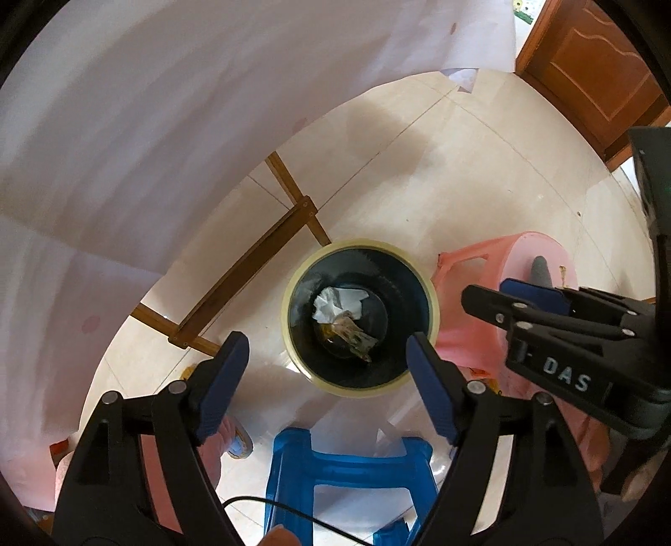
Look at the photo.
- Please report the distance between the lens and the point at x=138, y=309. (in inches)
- 15.6 in
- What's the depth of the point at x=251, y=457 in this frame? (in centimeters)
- 53.8 cm
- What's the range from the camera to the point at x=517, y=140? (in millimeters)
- 791 mm
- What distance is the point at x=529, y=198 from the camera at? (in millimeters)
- 725 mm
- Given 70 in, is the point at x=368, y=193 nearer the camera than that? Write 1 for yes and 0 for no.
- 1
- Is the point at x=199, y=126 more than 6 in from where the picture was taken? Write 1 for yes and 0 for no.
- 0
